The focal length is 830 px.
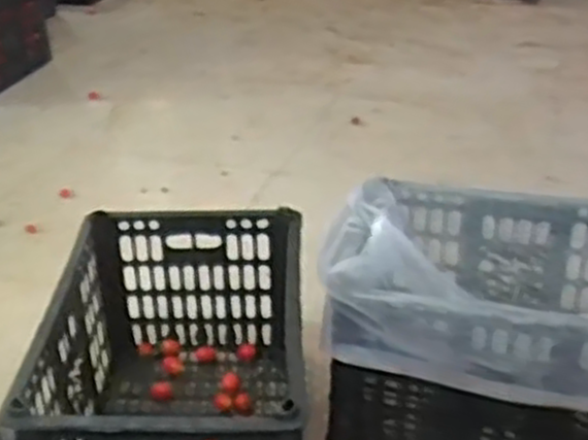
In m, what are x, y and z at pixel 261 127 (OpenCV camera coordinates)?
(-0.101, -0.283, 2.521)

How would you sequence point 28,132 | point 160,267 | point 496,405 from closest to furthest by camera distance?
1. point 496,405
2. point 160,267
3. point 28,132

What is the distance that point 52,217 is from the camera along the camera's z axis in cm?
181.1

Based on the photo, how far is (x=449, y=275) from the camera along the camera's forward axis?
1.360 metres

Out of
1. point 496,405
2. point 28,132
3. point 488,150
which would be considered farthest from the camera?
point 28,132

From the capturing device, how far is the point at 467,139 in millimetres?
1961

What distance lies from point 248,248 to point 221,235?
0.046m

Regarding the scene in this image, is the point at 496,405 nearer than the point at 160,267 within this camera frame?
Yes

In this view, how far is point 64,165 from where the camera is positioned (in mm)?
2037

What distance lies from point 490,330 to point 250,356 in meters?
0.439

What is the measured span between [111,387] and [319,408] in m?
0.339

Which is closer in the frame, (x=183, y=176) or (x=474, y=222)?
(x=474, y=222)

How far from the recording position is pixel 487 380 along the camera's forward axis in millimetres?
1083

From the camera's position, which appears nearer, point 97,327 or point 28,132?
point 97,327

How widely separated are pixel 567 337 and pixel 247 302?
489mm

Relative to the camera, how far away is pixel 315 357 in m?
1.377

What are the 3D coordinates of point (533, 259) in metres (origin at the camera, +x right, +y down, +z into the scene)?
(0.372, 0.061, 1.331)

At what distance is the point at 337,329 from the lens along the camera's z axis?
1116 mm

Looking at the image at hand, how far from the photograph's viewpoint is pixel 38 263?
1684 millimetres

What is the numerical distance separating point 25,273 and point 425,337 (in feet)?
3.079

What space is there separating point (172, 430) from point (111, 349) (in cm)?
49.0

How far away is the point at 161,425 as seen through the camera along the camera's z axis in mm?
844

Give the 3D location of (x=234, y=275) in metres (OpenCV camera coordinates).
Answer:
(-0.095, 0.088, 1.304)
